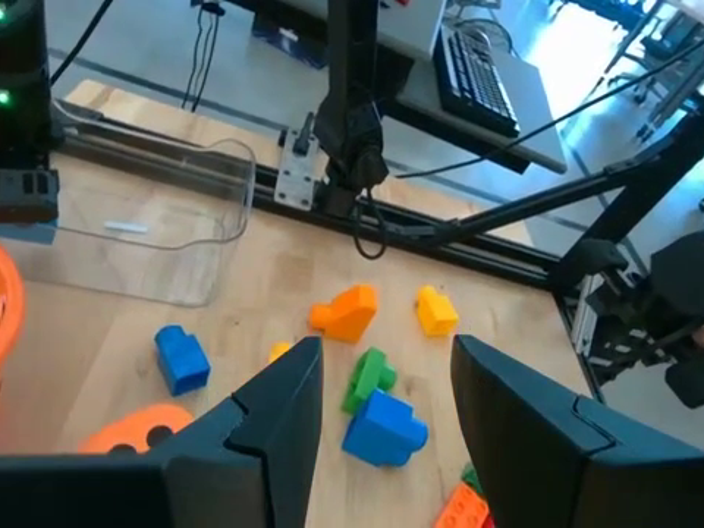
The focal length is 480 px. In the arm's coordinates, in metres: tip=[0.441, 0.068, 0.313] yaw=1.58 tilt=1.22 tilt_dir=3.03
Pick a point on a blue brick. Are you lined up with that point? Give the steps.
Blue brick: at (184, 367)
Where the gripper would land if it went straight down: below the image
Gap right in the image ≈ -0.059 m
Gap up in the image ≈ 0.176 m
Image right, in the arm's axes = (cos(yaw), sin(yaw)) = (cos(1.58), sin(1.58)) = (-0.009, 1.000)
Image up, in the arm's axes = (-sin(yaw), cos(yaw)) = (-1.000, -0.009)
Move = gap right × image right + gap up × image up = -0.059 × (-0.009, 1.000) + 0.176 × (-1.000, -0.009) = (-0.175, -0.061) m
New position = tip + move = (0.441, 0.068) + (-0.175, -0.061) = (0.266, 0.007) m
Length of the move = √((-0.175)² + (-0.061)²) = 0.185 m
Lined up (within 0.02 m)? 0.185 ≥ 0.02, so no
